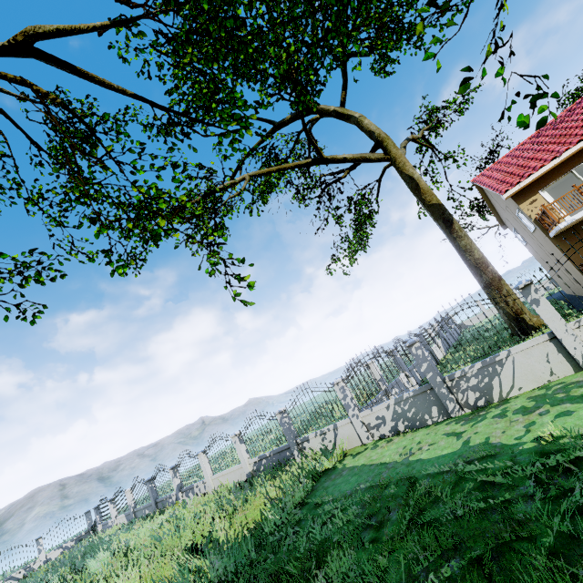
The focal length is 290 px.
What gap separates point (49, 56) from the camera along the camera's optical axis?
665 cm

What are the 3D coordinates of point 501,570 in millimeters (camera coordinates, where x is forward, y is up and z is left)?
(2846, -2726, -2050)

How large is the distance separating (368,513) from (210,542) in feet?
18.7

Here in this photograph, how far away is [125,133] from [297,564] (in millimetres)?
10897

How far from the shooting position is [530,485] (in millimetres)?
3846

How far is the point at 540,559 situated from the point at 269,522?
5888 mm

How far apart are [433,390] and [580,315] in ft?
28.5

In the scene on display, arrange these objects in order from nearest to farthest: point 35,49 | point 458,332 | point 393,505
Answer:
point 393,505, point 35,49, point 458,332

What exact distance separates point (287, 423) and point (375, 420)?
152 inches

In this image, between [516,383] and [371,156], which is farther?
[371,156]

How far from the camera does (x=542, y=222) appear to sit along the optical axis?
48.4 ft

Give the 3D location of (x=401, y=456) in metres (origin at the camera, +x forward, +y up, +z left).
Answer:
(7.23, -4.10, -2.72)

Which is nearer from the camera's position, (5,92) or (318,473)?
(318,473)

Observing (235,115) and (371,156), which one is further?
(371,156)

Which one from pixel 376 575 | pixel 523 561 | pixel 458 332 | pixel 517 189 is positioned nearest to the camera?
pixel 523 561

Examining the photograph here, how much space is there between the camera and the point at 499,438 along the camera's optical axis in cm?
562

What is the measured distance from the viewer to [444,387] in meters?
8.55

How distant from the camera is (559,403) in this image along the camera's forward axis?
575 centimetres

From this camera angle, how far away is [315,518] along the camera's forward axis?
636 cm

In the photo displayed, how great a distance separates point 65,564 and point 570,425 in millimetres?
24601

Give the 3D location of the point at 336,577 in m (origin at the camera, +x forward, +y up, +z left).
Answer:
(4.11, -4.03, -0.64)

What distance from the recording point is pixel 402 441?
329 inches

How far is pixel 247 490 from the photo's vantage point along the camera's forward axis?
10750mm
